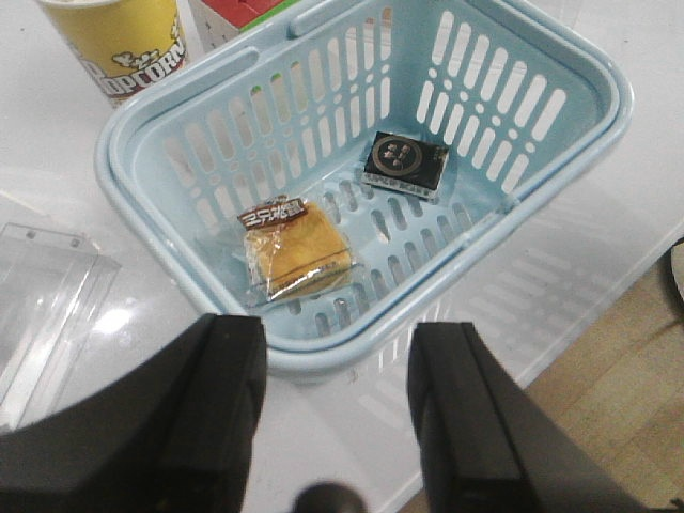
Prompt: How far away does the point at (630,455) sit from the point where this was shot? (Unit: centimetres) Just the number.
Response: 112.8

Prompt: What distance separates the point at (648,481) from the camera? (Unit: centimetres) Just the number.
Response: 110.3

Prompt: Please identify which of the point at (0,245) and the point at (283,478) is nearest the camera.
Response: point at (283,478)

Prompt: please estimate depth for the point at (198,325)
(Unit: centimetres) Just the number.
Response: 10.8

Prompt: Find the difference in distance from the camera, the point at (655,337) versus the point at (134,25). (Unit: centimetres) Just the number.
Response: 81.3

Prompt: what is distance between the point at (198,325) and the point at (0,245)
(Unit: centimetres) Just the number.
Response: 49.6

